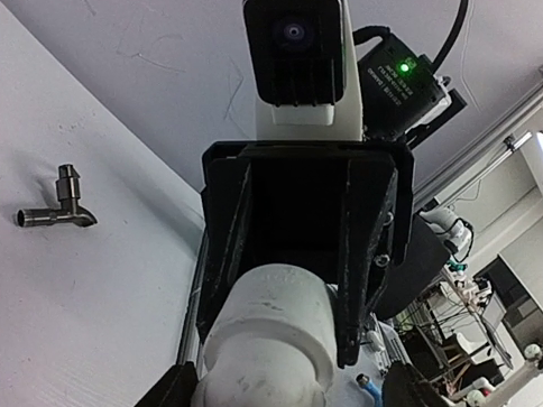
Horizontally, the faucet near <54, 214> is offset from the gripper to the left.
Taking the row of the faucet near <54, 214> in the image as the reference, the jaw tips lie below it.
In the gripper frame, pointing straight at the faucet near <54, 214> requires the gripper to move down.
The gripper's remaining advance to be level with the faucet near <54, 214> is 26.0 centimeters.
